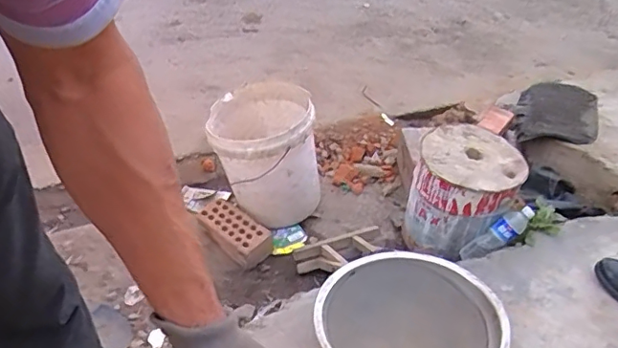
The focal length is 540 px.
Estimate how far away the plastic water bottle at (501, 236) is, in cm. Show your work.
Edge pixels: (461, 260), (531, 207)
Actual size: about 23.5 cm
Apparent size = sqrt((531 - 461)^2 + (260 - 207)^2) = 88 px
Distance from the camera = focal length * actual size / apparent size = 540 * 23.5 / 88 = 144.2 cm
